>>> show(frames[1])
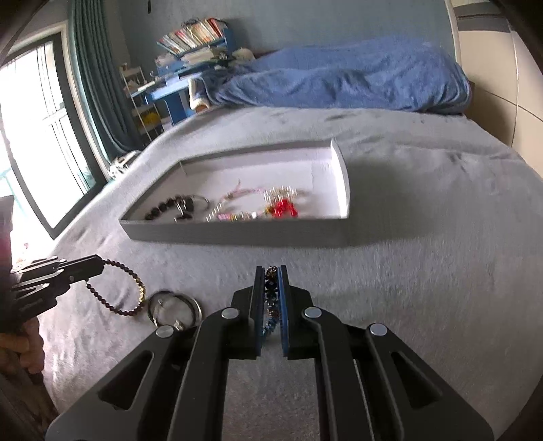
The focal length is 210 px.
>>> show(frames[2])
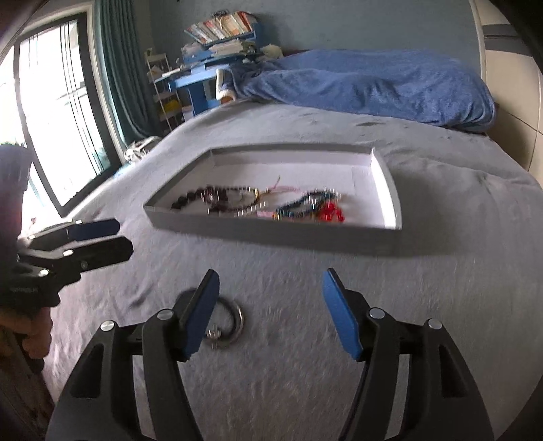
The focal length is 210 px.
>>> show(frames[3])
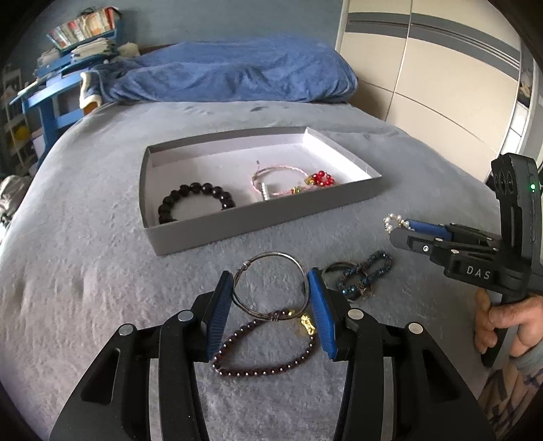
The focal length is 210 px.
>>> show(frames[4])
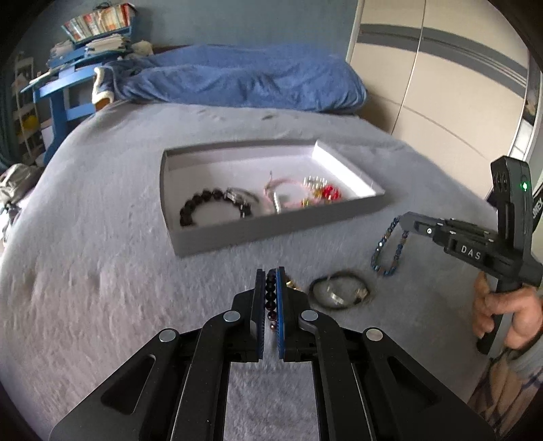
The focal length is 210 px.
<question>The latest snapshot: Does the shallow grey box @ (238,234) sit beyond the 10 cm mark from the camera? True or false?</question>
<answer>True.</answer>
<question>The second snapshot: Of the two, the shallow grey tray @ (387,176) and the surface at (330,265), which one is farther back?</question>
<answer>It's the shallow grey tray @ (387,176).</answer>
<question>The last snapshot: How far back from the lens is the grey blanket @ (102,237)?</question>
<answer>Around 18.0 cm.</answer>
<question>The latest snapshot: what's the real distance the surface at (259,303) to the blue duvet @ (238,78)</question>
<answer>Estimated: 99.1 cm.</answer>
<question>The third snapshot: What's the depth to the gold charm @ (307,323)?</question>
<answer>Roughly 13.8 cm.</answer>
